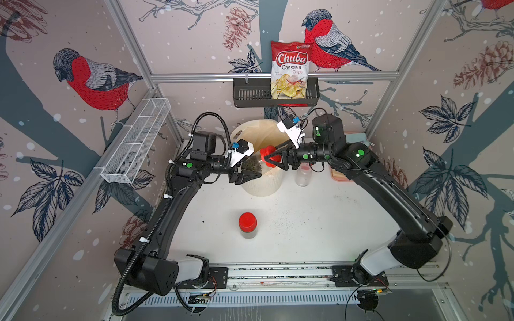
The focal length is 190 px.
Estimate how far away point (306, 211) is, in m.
0.93
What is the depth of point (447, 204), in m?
0.73
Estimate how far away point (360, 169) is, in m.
0.44
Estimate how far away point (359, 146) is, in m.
0.48
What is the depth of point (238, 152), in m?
0.57
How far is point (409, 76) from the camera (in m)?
0.93
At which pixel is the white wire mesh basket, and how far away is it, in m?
(136, 138), 0.811 m
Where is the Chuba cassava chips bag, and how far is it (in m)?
(290, 60), 0.858 m
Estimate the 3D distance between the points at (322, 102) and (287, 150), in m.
0.69
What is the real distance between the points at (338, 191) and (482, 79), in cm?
65.3
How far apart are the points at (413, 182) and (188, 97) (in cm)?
120.2
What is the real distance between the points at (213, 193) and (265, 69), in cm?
67.5
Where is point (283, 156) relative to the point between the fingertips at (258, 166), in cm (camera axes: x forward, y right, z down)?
-12.4, 7.4, -3.5
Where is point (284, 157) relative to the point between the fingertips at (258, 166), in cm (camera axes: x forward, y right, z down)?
-12.7, 7.7, -3.2
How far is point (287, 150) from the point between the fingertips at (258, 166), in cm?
16.7
